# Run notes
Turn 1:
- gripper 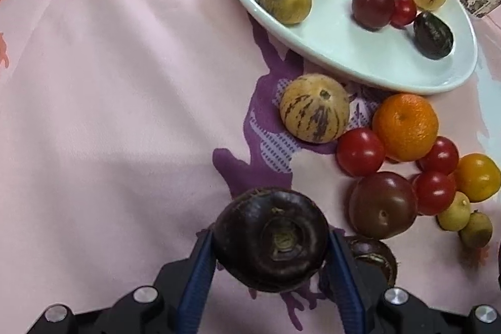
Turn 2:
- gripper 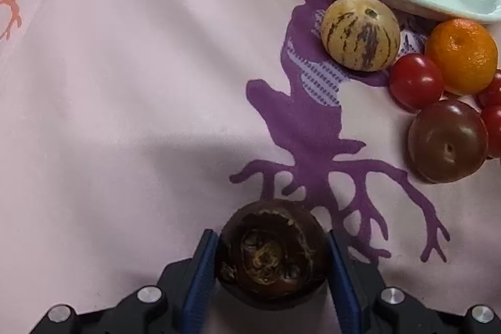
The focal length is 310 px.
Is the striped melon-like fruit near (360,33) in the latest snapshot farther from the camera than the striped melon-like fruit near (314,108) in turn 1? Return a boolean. False
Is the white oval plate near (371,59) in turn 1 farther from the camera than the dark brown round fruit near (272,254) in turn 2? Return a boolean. True
